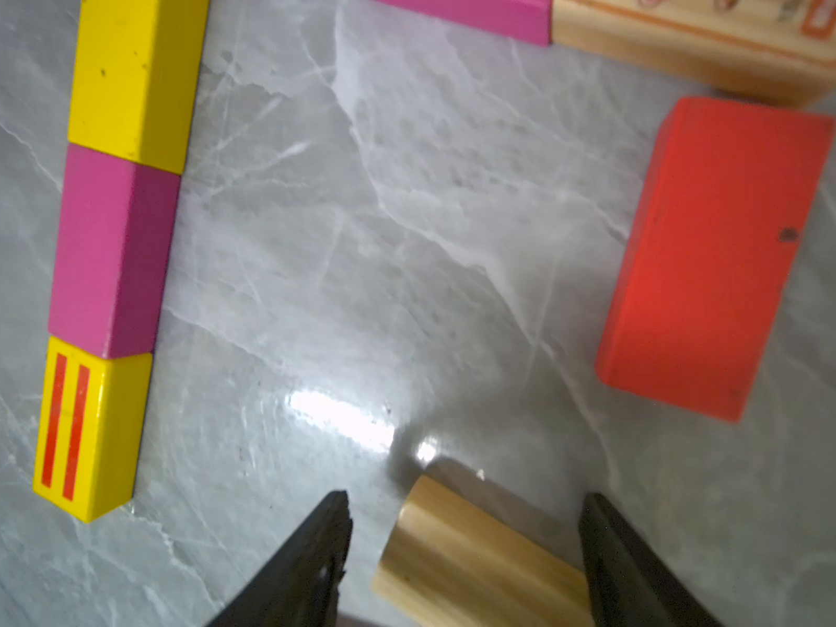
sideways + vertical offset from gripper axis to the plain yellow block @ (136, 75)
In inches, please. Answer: left by 3.9 in, up by 3.9 in
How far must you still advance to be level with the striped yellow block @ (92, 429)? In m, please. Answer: 0.026 m
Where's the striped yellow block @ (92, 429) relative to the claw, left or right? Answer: left
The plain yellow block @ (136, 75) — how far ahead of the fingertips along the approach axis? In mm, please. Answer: 59 mm
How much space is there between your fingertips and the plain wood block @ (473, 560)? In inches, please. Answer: 0.4 in
